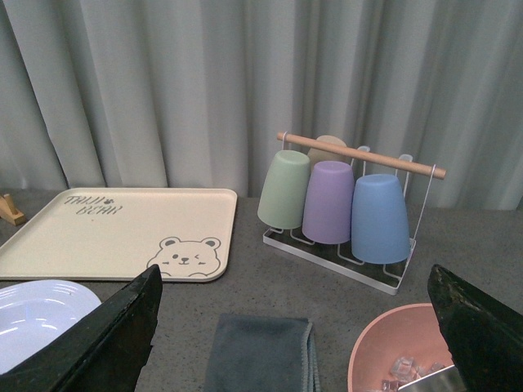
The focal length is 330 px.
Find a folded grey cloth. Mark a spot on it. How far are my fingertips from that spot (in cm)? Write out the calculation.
Where the fingertips would meet: at (287, 273), depth ≈ 10.0 cm
Folded grey cloth: at (261, 356), depth ≈ 37.2 cm
Ahead = object depth − fingertip depth = 37.2 − 10.0 = 27.2 cm
Right of the fingertips ≈ -0.8 cm
Down from the fingertips ≈ 15.7 cm
Straight-line distance = √(ahead² + right² + down²) = √(27.2² + (-0.8)² + 15.7²) = 31.4 cm
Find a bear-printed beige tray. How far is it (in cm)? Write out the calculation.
Location: (106, 233)
Edges: (15, 234), (232, 235)
Span in pixels = √((232 − 15)² + (235 − 234)²) = 217 px
Real span ≈ 39.3 cm
Distance from the camera = focal length × real span / span in pixels = 330 × 39.3 / 217 = 59.8 cm
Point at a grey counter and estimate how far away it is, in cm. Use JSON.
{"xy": [466, 245], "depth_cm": 56.4}
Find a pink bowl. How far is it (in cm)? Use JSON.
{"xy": [384, 347], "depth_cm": 31.4}
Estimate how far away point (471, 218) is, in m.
0.638
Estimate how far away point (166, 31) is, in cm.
55.6
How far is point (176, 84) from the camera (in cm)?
59.9
